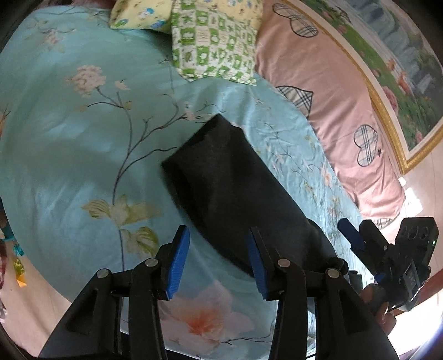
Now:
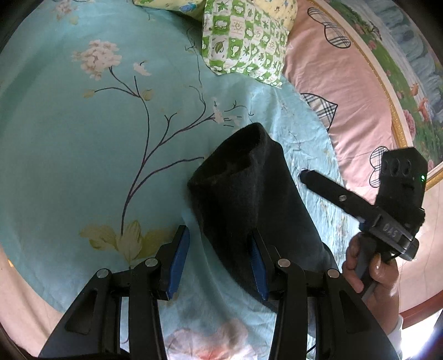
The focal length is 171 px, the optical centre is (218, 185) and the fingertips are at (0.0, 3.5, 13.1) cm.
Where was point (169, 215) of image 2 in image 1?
[149, 189]
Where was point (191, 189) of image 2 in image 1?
[164, 168]
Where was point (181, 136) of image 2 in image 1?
[157, 133]
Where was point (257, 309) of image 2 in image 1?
[241, 276]
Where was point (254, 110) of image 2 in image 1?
[226, 107]
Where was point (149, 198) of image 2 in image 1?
[133, 178]
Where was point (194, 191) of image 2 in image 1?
[167, 169]
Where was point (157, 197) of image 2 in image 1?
[139, 177]
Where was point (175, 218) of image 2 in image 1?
[154, 191]
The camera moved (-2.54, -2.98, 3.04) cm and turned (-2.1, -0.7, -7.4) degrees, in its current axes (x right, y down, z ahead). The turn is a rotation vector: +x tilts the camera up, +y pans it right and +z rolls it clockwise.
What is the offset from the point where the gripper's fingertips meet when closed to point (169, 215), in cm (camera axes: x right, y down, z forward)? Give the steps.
Same point in image 1: (149, 189)
Lens distortion: small
Corrected for the turn = (149, 189) rotated by (2.1, 0.7, 7.4) degrees = (152, 174)
Disparity in y = 174 - 215 = -41 px
Pixels from centre = 174 - 185 = -11 px
Depth = (focal length * move down - pixels from centre * move ahead) / disparity = (171 * (-2.98) - (-11) * 3.04) / (-41) = (-509.58 - (-33.44)) / (-41) = -476.14 / (-41) = 11.6 cm
Right of the camera ≈ -3.5 cm
Down from the camera ≈ 2.2 cm
From the fingertips = (right, down, depth) - fingertips = (-3.5, 2.2, 11.6) - (0.0, 3.5, 13.1) = (-3.5, -1.3, -1.5) cm
Between the fingers? maybe
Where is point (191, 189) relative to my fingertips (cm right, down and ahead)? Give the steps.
Same point in image 1: (164, 168)
Lens distortion: small
Corrected for the turn = (164, 168) rotated by (2.1, 0.7, 7.4) degrees = (169, 155)
Disparity in y = 155 - 189 = -34 px
Pixels from centre = 155 - 185 = -30 px
Depth = (focal length * move down - pixels from centre * move ahead) / disparity = (171 * (-2.98) - (-30) * 3.04) / (-34) = (-509.58 - (-91.2)) / (-34) = -418.38 / (-34) = 12.3 cm
Right of the camera = (x - centre x) * depth / focal length = (191 - 218) * 12.3 / 171 = -1.9 cm
Down from the camera = (y - centre y) * depth / focal length = (189 - 185) * 12.3 / 171 = 0.3 cm
From the fingertips = (right, down, depth) - fingertips = (-1.9, 0.3, 12.3) - (0.0, 3.5, 13.1) = (-1.9, -3.2, -0.8) cm
Between the fingers? no
